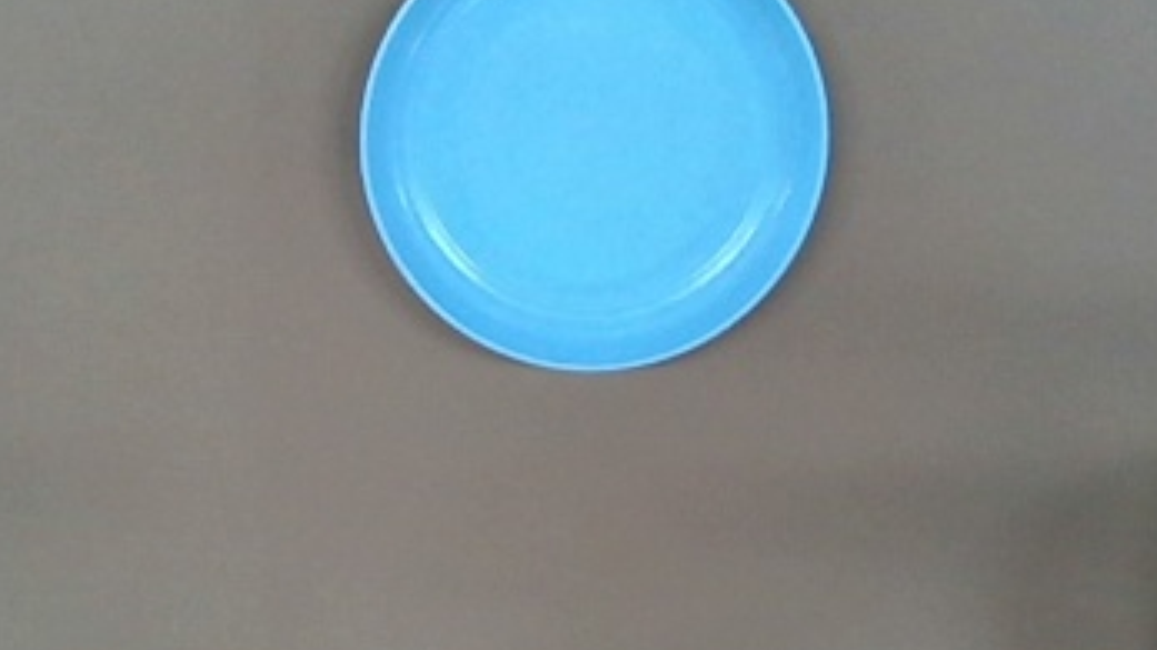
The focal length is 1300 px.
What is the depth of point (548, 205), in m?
0.565
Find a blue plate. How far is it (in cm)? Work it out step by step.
Location: (595, 135)
Edge pixels: (358, 138), (831, 138)
Apparent size = 831 - 358 = 473 px
Real size ≈ 20.0 cm
Depth = focal length × real size / apparent size = 1300 × 20.0 / 473 = 55.0 cm
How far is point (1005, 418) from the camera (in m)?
0.593
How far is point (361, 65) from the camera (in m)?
0.560
